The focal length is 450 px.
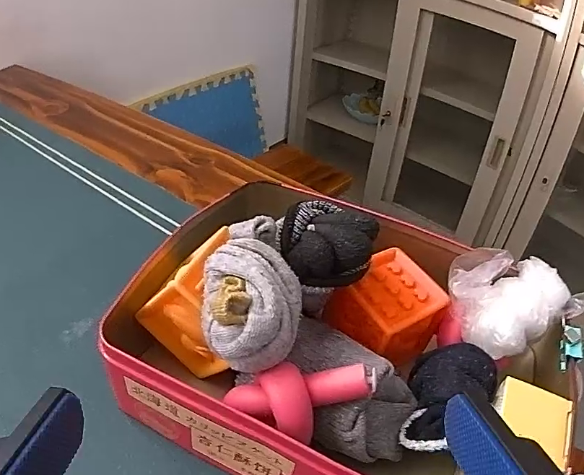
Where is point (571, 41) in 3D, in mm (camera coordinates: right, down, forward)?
(731, -515, 910)

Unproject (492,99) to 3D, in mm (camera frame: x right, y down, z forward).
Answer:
(664, -457, 1316)

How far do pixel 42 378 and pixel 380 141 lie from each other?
1.355 m

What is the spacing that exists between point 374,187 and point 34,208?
4.280 ft

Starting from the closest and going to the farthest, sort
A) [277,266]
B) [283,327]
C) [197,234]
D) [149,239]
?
[283,327] → [277,266] → [197,234] → [149,239]

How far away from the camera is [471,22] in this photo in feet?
3.499

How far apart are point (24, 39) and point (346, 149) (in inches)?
49.28

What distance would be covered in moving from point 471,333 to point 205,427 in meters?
0.153

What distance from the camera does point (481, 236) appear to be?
1.383 metres

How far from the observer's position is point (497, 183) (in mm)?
1267

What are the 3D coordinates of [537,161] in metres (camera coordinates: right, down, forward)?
(0.713, -0.227, 1.141)

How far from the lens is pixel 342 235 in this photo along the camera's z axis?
0.209 m

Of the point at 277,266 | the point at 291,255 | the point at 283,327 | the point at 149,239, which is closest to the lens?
the point at 283,327

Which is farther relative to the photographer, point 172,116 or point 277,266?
point 172,116

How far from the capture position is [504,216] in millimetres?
1286

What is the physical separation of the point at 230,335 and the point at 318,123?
1589mm

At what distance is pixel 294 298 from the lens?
196mm

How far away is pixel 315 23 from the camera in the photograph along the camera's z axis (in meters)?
1.404

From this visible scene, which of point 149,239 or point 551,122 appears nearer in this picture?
point 149,239

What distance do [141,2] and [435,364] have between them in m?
0.999

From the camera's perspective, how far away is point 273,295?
0.577 feet

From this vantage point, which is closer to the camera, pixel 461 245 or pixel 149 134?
pixel 461 245

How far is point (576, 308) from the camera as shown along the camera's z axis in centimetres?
23.5
